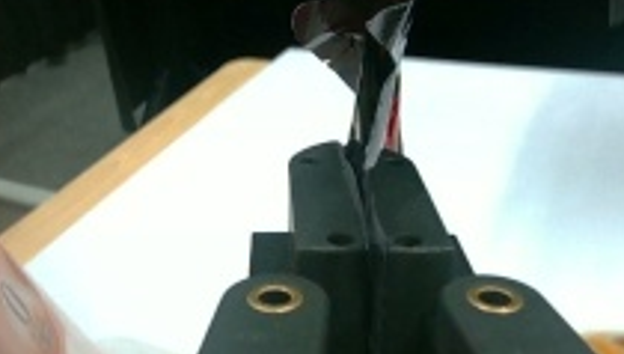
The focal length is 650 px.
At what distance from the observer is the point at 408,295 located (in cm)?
8.5

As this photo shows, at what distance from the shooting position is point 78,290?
42.6cm

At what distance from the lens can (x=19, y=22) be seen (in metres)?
2.434

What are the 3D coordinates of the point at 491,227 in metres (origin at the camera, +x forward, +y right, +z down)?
(0.446, 0.124, 0.036)

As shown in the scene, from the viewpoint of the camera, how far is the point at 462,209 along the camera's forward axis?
466 mm

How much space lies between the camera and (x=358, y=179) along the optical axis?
10.8cm

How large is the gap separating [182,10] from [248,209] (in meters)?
1.180

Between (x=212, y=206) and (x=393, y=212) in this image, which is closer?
(x=393, y=212)

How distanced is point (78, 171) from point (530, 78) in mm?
1480

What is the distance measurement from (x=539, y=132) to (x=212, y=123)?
0.968 feet

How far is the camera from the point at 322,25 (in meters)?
0.122

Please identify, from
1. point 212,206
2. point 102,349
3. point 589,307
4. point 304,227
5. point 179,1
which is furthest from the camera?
point 179,1

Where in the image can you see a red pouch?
(372, 40)

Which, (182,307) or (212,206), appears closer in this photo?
(182,307)

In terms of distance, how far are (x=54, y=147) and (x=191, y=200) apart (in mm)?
1660

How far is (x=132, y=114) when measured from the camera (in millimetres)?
1606

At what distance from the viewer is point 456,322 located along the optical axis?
2.83 inches

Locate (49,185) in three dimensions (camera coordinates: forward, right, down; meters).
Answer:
(1.794, -0.735, 0.027)
